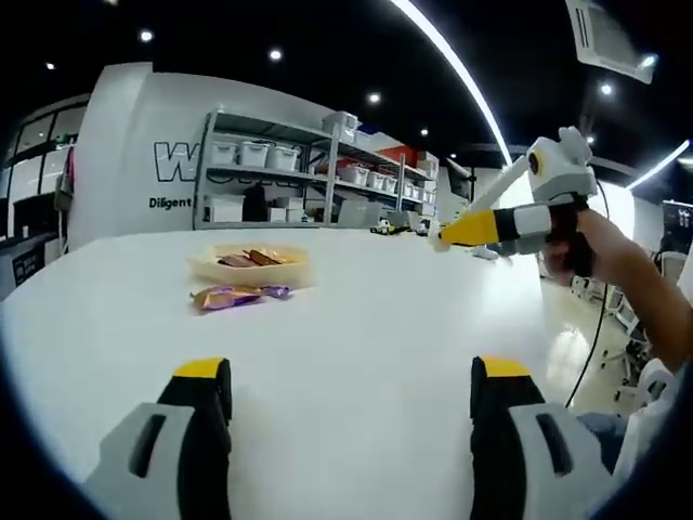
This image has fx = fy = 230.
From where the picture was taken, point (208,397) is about 2.5 in away.
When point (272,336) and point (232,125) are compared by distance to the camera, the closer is point (272,336).
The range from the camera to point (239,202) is 84.9 in.
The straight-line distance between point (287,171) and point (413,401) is 96.0 in.
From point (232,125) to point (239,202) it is 35.9 in.
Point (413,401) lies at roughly 4.9 in from the camera.
